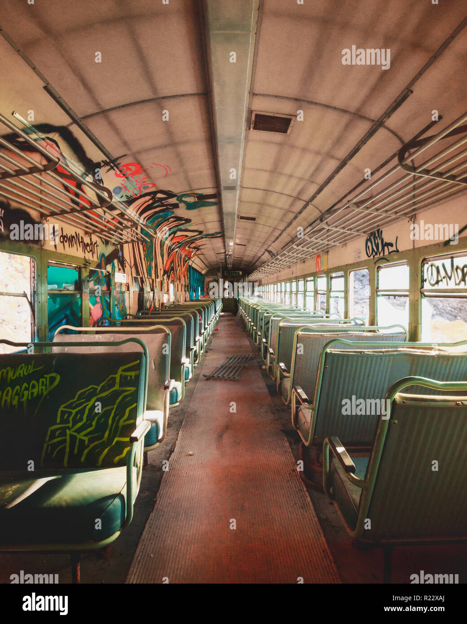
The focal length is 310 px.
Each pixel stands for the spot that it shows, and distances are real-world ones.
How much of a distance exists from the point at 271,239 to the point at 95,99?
895 cm

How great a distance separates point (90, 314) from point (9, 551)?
4.27 meters

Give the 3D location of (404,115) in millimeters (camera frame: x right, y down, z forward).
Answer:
(1749, -2016, 3182)

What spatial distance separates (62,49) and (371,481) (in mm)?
3747

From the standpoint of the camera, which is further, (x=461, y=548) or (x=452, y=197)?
(x=452, y=197)

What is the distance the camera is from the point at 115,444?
216 centimetres

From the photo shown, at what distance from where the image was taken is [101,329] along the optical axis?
3668 mm

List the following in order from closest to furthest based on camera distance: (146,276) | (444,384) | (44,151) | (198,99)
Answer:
(444,384), (44,151), (198,99), (146,276)

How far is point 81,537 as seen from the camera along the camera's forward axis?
5.08ft

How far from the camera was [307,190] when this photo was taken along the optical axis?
5.98 meters

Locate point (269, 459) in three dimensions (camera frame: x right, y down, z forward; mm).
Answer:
(383, 1563, 3293)

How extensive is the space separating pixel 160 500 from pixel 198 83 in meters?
4.01

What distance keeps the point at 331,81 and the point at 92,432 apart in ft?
12.3

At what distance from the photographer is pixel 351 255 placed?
7.65 meters

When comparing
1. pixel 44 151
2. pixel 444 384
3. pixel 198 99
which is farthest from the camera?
pixel 198 99

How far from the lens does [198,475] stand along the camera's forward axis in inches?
119

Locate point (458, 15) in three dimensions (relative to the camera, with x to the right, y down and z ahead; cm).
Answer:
(155, -204, 214)

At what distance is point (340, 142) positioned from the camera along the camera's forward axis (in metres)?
4.05

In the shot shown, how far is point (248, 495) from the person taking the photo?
2.68 metres

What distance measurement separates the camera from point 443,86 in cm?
270

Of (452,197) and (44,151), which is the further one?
(452,197)

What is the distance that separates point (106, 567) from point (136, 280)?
668 centimetres

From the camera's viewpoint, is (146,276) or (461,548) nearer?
(461,548)
